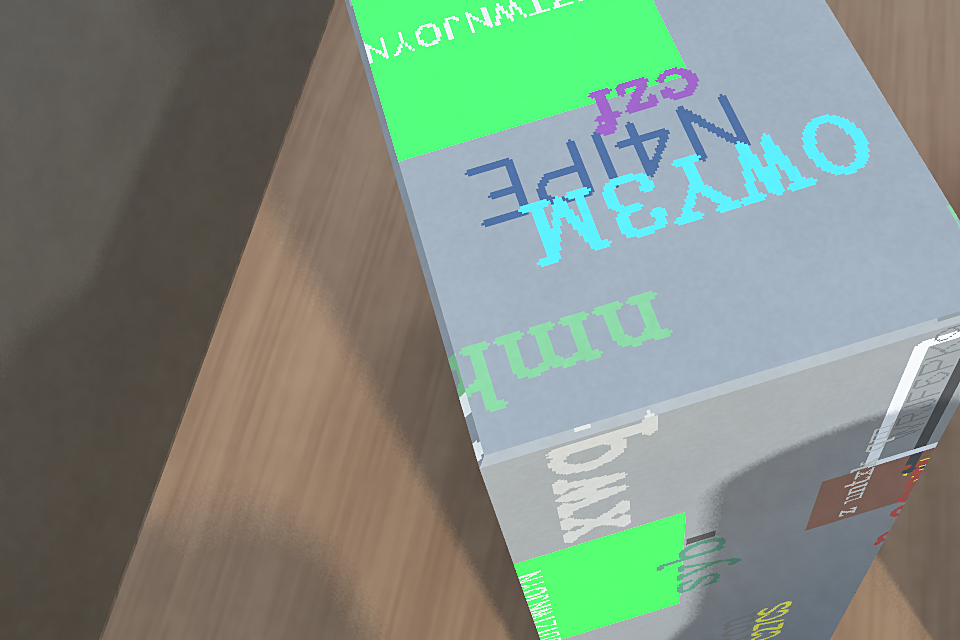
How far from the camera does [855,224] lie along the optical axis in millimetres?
115

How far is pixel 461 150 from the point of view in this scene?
12.7 centimetres

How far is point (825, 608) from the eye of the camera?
0.649 feet

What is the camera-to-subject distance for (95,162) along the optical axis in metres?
0.543

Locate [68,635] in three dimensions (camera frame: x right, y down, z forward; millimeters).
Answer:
(-209, 161, 569)

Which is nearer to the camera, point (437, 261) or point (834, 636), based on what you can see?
point (437, 261)

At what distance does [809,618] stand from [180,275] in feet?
1.643

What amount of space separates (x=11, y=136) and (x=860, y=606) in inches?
15.09

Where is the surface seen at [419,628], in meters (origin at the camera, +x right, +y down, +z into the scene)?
(-0.018, 0.092, 0.335)

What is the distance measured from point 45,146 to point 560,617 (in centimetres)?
41.9

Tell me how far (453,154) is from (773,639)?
0.417 feet

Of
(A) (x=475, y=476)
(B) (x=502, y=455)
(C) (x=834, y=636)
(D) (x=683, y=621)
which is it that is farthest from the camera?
(A) (x=475, y=476)

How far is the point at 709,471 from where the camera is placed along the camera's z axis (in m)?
0.125

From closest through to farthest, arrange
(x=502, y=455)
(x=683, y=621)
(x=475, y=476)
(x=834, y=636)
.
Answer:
(x=502, y=455) → (x=683, y=621) → (x=834, y=636) → (x=475, y=476)

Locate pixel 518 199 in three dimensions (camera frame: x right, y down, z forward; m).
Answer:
(0.004, -0.013, 0.122)

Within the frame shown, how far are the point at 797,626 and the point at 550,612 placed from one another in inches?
2.77

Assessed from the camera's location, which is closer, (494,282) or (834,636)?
(494,282)

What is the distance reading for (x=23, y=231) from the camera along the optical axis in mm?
495

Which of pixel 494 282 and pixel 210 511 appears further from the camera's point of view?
pixel 210 511

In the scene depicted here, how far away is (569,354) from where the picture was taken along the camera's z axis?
0.367ft

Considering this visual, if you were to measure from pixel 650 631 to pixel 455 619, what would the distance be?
6.47 inches

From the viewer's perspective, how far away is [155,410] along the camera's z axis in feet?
2.064

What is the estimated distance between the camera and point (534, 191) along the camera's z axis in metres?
0.122
